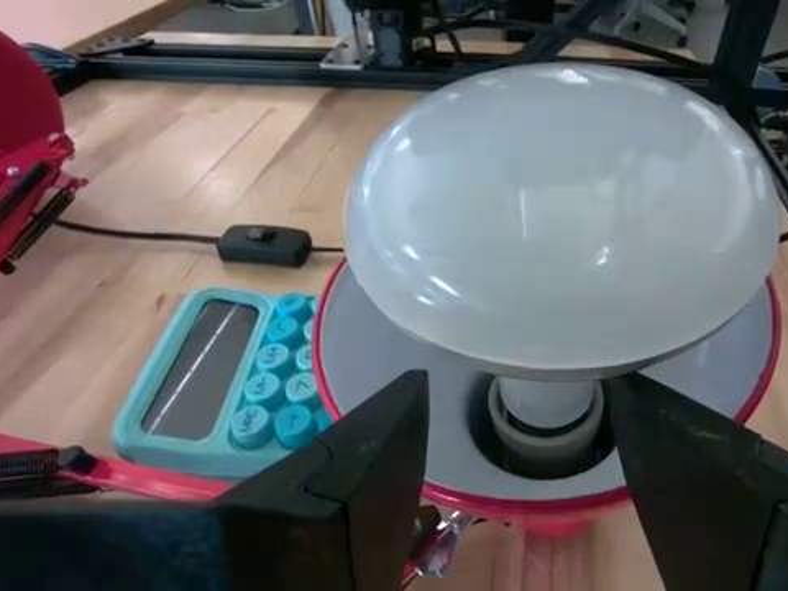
What is the depth gap between the gripper fingertips and the lamp shade at (562, 210), along the approach direction only (metres)? Tell me briefly. Roughly 0.011 metres ahead of the tips.
You're looking through the wrist camera. How would you move to aim straight at the lamp shade at (562, 210) (metres)? Answer in a sentence. You'd go 0.008 metres to the right and 0.036 metres up.
